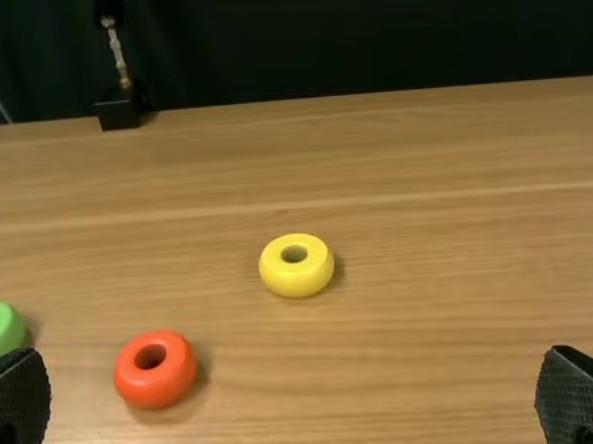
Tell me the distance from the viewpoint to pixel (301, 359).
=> Roughly 29.2 centimetres
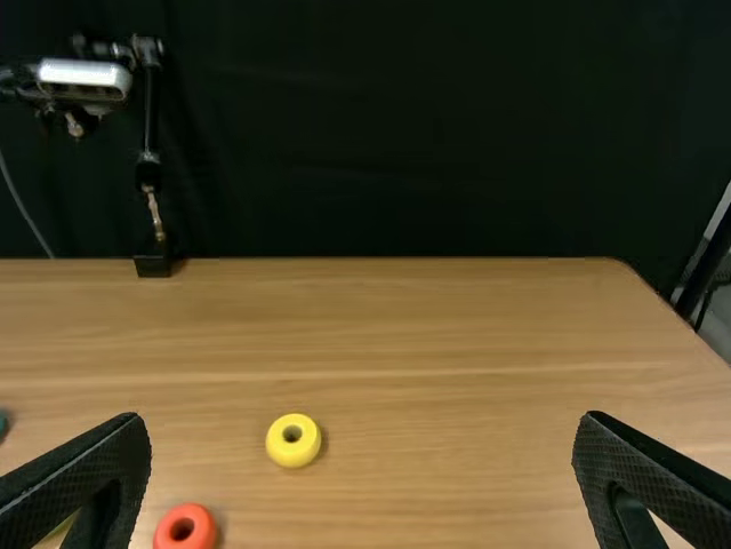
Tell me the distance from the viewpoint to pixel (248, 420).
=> Roughly 42.5 centimetres
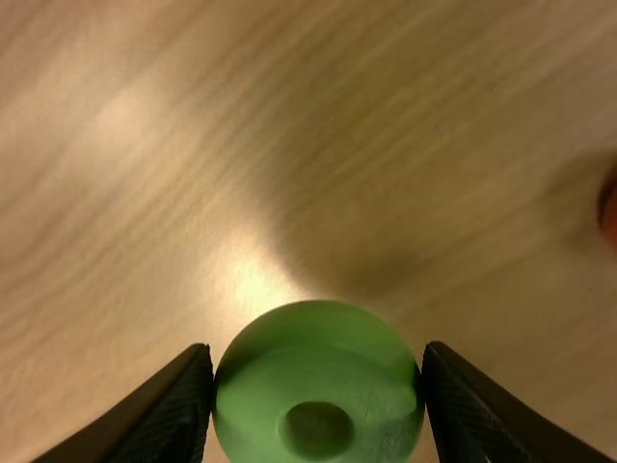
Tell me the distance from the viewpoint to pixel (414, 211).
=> Roughly 14.2 centimetres
